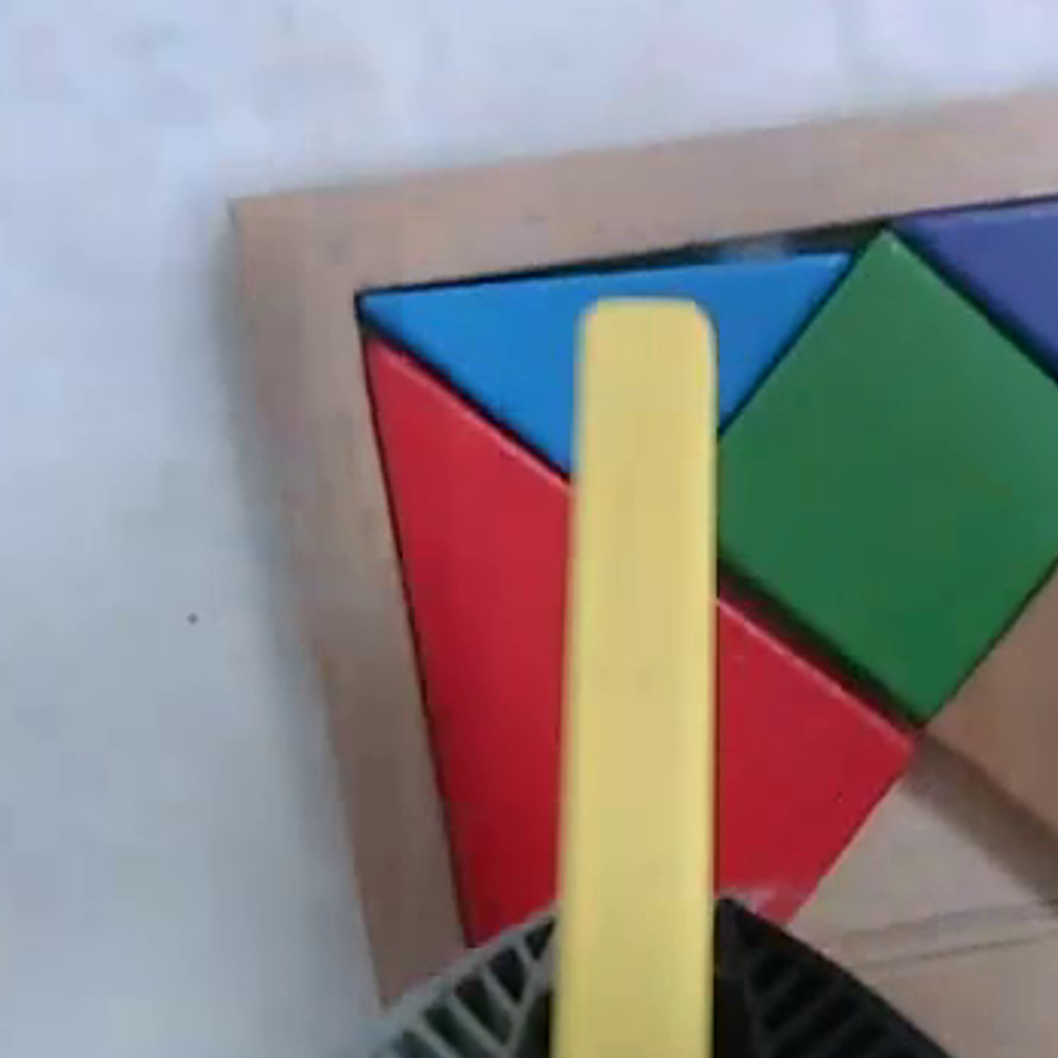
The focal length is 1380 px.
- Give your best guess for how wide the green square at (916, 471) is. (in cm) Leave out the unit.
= 3.4
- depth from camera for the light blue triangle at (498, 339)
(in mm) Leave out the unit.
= 128
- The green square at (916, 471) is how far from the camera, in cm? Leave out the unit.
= 13.5
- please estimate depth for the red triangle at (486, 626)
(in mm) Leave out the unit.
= 134
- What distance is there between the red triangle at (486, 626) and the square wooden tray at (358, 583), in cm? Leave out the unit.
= 1.3
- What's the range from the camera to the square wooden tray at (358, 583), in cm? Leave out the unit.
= 13.0
